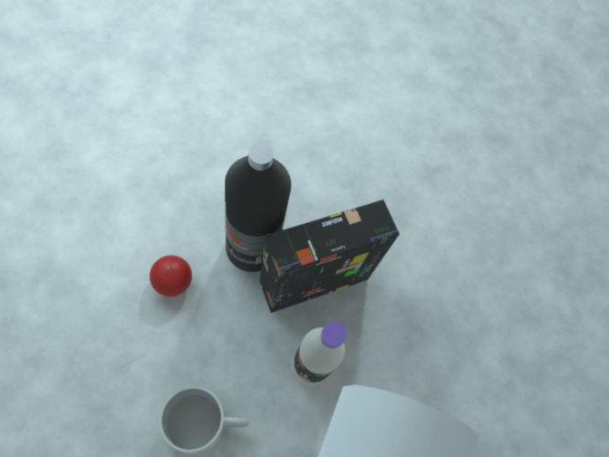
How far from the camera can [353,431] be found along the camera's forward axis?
33.1 centimetres

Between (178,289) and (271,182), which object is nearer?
(271,182)

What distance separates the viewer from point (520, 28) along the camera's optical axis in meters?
1.246

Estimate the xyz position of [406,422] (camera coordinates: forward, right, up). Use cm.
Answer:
(32.1, 5.7, -10.9)

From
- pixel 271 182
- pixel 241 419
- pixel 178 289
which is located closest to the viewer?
pixel 271 182

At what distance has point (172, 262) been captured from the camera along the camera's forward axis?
0.884 meters

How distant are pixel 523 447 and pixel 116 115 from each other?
0.885 metres

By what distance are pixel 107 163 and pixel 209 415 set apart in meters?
0.462

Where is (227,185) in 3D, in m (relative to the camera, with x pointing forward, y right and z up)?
(0.748, -0.101, 0.056)

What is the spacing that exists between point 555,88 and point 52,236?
1.013 metres

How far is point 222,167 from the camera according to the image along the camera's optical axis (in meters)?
1.025

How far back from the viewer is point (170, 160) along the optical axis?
101.8 centimetres

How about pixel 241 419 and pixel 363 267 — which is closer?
pixel 241 419

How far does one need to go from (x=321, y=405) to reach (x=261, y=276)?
0.220 m

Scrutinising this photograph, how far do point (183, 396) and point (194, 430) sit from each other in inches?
2.02

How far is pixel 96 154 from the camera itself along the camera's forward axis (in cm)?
100.5

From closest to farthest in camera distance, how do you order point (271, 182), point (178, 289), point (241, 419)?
point (271, 182)
point (241, 419)
point (178, 289)

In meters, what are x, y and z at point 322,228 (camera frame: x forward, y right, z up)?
(0.777, 0.024, 0.001)

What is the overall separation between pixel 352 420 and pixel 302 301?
1.974 ft

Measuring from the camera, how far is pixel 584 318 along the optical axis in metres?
0.993

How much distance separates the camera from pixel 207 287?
3.069 ft

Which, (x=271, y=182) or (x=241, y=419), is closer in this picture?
(x=271, y=182)

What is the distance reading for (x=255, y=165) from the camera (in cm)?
68.9
